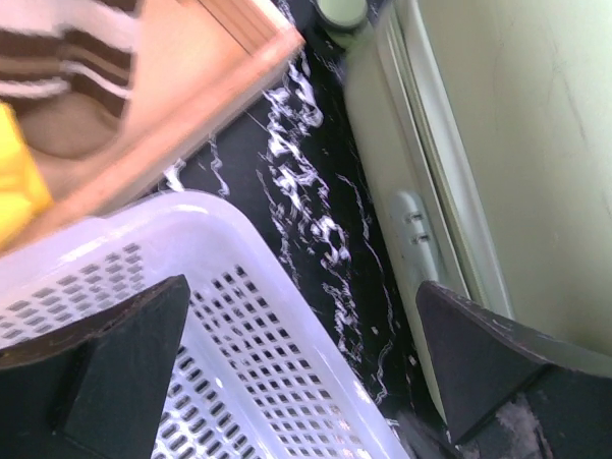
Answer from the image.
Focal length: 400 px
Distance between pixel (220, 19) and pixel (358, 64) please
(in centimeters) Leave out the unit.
12.6

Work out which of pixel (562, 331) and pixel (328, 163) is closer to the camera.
pixel (562, 331)

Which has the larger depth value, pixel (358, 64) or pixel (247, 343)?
pixel (358, 64)

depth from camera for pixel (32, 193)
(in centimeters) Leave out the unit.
19.6

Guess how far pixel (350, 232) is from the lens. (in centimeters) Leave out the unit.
36.5

